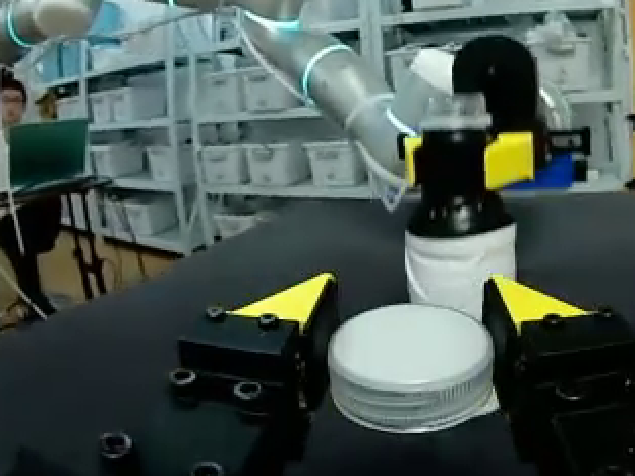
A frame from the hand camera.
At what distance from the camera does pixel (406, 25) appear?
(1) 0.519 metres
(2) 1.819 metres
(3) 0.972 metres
(2) 1.819 metres
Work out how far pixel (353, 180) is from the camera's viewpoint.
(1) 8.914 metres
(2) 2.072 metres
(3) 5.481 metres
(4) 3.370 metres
(2) 2.072 metres
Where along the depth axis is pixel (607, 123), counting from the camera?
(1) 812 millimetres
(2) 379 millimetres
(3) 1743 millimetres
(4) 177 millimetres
(3) 1743 millimetres
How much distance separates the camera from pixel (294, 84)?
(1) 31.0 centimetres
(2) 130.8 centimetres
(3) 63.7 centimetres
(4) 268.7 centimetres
(3) 63.7 centimetres
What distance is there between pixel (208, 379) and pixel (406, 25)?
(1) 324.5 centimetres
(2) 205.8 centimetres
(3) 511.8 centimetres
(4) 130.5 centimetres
(2) 205.8 centimetres
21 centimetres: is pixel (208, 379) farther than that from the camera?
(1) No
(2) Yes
(1) No
